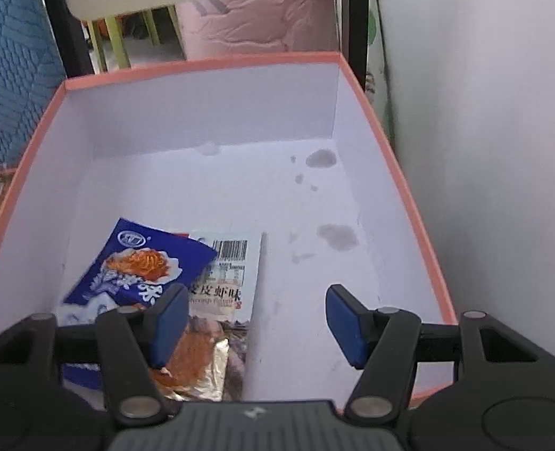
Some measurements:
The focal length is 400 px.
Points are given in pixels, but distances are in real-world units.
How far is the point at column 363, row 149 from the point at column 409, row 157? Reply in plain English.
Between the point at column 363, row 149 and the point at column 409, row 157, the distance is 50.7cm.
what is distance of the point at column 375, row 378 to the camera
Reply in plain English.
The distance between the lens and the point at column 375, row 378 is 6.7cm.
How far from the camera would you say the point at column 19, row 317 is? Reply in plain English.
Relative to the camera, the point at column 19, row 317 sits at a depth of 25.4cm.
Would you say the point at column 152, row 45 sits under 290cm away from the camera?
yep
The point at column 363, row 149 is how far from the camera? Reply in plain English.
The camera sees the point at column 363, row 149 at a depth of 34.4cm.
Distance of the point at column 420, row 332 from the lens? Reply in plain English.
The camera sees the point at column 420, row 332 at a depth of 8.8cm.
